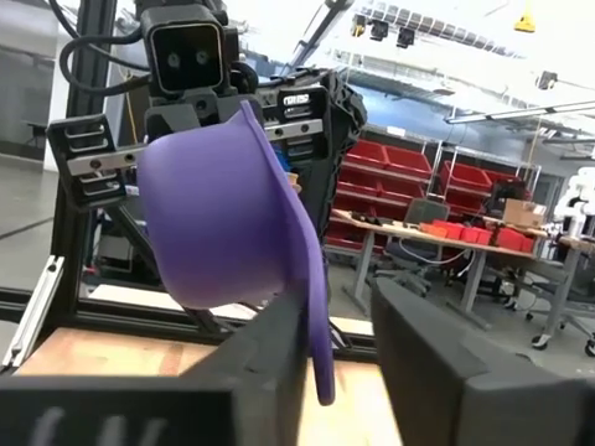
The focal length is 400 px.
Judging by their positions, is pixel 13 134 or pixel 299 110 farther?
pixel 13 134

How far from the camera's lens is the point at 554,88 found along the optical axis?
475.5 centimetres

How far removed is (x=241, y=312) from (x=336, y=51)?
450.9cm

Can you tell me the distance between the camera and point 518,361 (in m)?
0.062

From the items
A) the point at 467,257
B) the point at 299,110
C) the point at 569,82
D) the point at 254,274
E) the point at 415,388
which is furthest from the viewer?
the point at 569,82

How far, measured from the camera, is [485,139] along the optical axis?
4.979m

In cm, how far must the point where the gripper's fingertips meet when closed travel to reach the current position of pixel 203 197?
4.9

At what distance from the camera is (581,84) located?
4.676 metres

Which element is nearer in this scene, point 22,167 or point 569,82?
point 569,82

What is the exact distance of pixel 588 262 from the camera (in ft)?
10.672

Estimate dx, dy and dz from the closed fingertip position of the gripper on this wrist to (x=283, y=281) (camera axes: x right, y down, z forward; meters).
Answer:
(-0.015, 0.000, 0.019)

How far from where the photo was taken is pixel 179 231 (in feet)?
0.398

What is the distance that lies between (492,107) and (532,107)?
464mm

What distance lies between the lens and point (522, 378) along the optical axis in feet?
0.179

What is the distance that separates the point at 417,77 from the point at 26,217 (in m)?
4.483

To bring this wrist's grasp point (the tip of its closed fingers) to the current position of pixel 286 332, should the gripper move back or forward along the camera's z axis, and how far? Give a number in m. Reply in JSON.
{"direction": "back", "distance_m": 0.036}

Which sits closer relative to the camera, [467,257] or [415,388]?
[415,388]

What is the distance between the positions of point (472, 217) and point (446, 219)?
1.293 feet

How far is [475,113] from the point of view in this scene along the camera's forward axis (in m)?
4.942

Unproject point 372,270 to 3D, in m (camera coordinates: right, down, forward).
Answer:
(0.792, 0.505, 4.241)

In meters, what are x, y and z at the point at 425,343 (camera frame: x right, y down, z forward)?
(0.022, 0.021, 0.069)

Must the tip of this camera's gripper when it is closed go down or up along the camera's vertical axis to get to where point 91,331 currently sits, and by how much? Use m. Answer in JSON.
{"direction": "down", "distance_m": 0.140}

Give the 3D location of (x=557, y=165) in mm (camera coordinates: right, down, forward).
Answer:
(3295, -731, 5045)

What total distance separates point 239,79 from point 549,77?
17.717 ft

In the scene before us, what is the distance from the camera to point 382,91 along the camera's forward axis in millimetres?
4833

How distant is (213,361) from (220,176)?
0.070 meters

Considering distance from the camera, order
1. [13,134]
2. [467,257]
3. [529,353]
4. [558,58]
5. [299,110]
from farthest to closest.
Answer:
[13,134] → [558,58] → [467,257] → [529,353] → [299,110]
